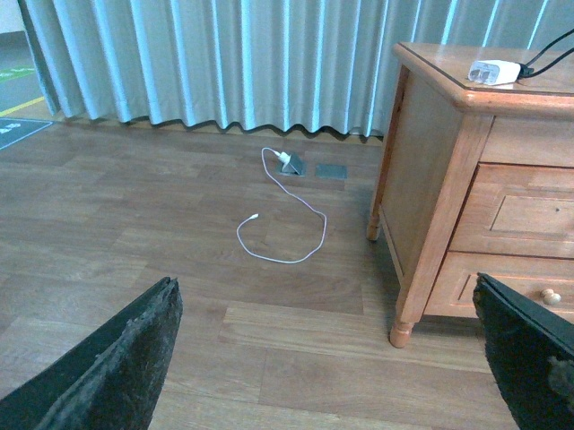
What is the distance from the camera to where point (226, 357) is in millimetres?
705

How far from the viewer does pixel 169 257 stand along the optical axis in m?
0.961

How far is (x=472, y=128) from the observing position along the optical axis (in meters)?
0.447

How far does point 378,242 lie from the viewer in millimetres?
1038

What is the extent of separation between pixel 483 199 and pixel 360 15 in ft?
4.095

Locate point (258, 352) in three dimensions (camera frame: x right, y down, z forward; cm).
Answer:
(-5.6, 26.6, 71.6)

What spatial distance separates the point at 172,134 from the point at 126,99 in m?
0.267

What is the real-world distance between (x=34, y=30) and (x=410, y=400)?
1987 millimetres

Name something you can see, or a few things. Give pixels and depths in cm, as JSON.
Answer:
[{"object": "charger", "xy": [494, 72], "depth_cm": 42.0}]

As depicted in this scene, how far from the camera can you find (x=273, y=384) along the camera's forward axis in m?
0.656

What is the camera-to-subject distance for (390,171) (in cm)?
84.6

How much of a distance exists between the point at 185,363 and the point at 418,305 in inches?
17.88

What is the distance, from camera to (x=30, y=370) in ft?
2.205

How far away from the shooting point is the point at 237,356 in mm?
707

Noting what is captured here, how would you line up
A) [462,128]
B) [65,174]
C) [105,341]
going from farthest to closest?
[65,174], [462,128], [105,341]

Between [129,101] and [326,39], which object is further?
[129,101]

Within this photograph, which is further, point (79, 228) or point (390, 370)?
point (79, 228)

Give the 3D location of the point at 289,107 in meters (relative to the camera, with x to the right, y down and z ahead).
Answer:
(0.012, -0.529, 1.688)
